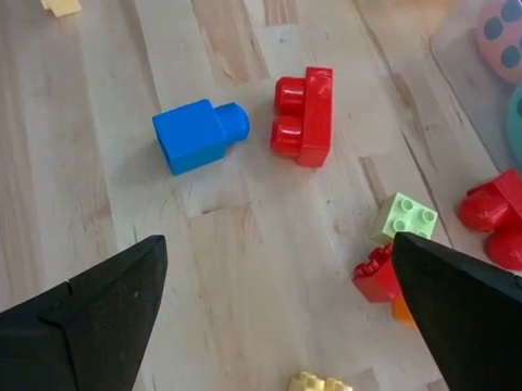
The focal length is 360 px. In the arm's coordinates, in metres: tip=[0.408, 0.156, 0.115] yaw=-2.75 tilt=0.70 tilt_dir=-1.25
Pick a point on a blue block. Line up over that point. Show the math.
Blue block: pixel (197, 134)
Where the gripper would land: (260, 285)
Offset right in the picture: about -0.042 m
Offset up in the picture: about 0.088 m
Picture right, in the arm's axes = (cos(yaw), sin(yaw)) = (cos(-2.75), sin(-2.75)) = (-0.924, -0.382)
Picture up, in the arm's axes = (-sin(yaw), cos(yaw)) = (0.382, -0.924)
Move = offset right * picture right + offset up * picture up = -0.042 * (-0.924, -0.382) + 0.088 * (0.382, -0.924) = (0.072, -0.065) m
Goal = tip + move = (0.408, 0.156) + (0.072, -0.065) = (0.480, 0.091) m
Distance to move = sqrt(0.072^2 + (-0.065)^2) = 0.097 m
Lined up before moving (within 0.02 m)? 0.097 >= 0.02, so no
